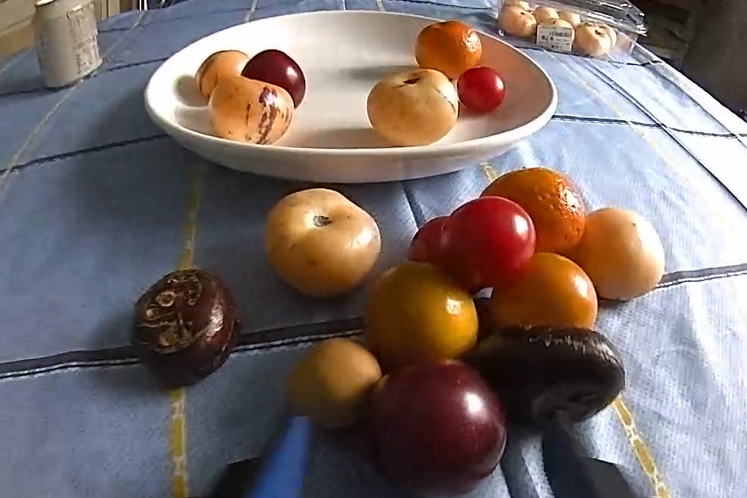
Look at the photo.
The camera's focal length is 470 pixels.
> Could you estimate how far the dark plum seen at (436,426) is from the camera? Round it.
~11cm
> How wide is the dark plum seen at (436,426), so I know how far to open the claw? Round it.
~4cm
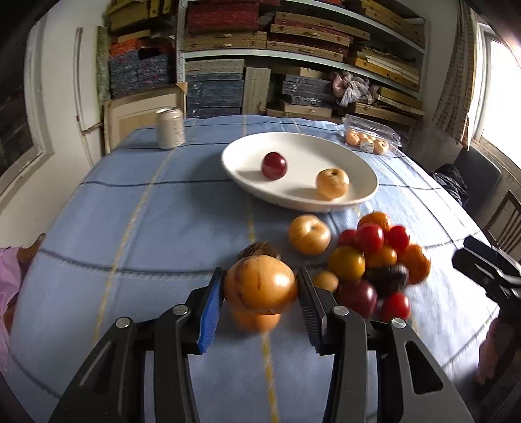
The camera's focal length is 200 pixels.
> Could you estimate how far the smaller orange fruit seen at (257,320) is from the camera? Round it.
~13cm
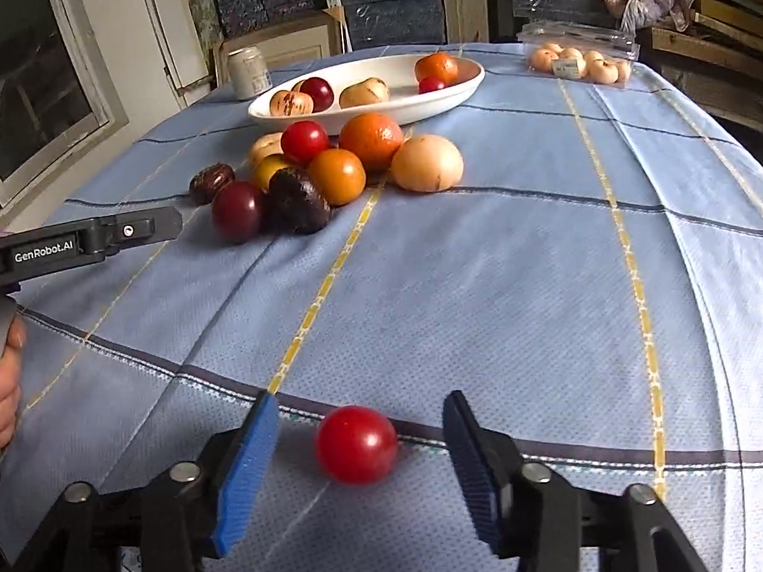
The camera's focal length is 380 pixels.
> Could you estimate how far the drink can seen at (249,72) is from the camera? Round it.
~52cm
